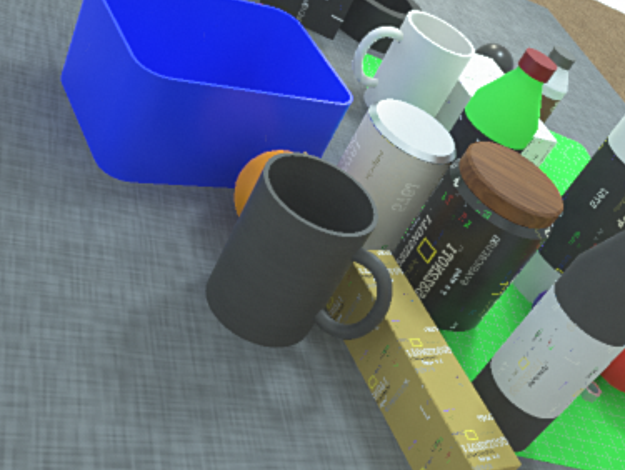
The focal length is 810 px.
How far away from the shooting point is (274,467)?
454mm

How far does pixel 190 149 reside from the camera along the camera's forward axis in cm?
59.1

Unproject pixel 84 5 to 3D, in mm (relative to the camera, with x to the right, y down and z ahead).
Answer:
(-163, -164, 607)

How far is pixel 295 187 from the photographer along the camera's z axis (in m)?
0.534

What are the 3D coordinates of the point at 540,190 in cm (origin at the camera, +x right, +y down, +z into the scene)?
(16.5, -3.2, 57.3)

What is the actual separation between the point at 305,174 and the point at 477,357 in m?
0.203

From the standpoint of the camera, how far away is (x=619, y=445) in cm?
60.1

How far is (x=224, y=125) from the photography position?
0.588 metres

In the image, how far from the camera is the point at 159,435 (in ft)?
1.440

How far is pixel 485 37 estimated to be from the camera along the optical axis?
3.953 feet

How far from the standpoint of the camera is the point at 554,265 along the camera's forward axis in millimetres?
679

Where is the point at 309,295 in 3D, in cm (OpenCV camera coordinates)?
(-0.2, 3.8, 49.9)

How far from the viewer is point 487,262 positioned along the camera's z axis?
1.855ft
